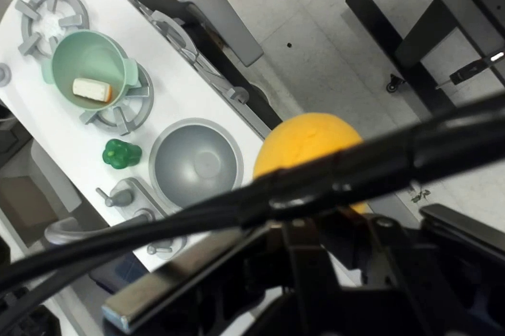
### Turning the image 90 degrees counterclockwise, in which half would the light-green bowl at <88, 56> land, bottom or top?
bottom

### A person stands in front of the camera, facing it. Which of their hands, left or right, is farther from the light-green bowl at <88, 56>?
left

